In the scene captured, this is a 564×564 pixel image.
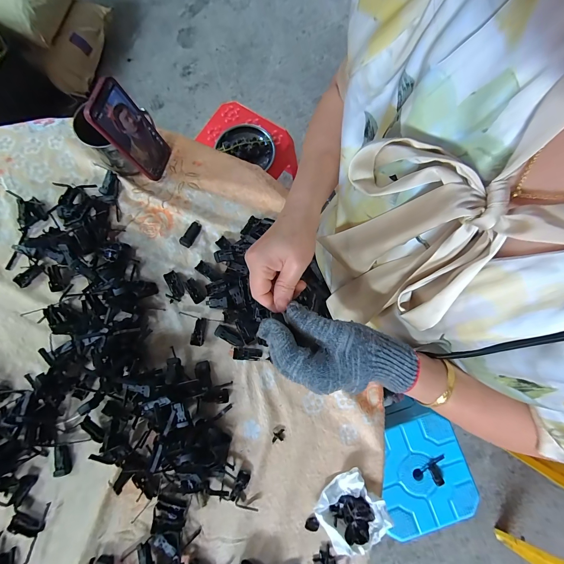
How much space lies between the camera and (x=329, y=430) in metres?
0.474

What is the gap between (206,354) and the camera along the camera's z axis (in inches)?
19.31

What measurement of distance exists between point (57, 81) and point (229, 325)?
1.776 meters

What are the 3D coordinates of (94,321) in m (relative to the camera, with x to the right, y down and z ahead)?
(-0.317, 0.067, 0.477)

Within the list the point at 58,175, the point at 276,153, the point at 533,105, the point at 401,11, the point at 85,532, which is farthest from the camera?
the point at 276,153

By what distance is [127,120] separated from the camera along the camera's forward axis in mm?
452

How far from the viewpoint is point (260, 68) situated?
156.9 centimetres

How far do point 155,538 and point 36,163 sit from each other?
0.705 m

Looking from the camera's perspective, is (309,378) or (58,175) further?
(58,175)

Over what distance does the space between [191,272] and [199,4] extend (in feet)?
6.532

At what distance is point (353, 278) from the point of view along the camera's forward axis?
0.335 meters

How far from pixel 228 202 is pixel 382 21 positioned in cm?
38.0

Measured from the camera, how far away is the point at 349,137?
0.928 ft

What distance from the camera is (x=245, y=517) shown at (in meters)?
0.448

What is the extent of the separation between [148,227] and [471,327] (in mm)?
523

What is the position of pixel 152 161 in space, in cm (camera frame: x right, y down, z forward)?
(-24.0, -22.3, 52.0)

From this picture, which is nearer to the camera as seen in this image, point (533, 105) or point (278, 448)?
point (533, 105)

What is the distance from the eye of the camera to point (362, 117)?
0.265 metres

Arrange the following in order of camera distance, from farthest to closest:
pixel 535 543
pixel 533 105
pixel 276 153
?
1. pixel 535 543
2. pixel 276 153
3. pixel 533 105

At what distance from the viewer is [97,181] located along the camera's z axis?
21.62 inches

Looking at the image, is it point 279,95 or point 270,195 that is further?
point 279,95

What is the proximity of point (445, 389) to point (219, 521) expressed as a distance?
1.366ft

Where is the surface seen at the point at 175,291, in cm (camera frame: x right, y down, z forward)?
(-19.1, 1.7, 50.6)
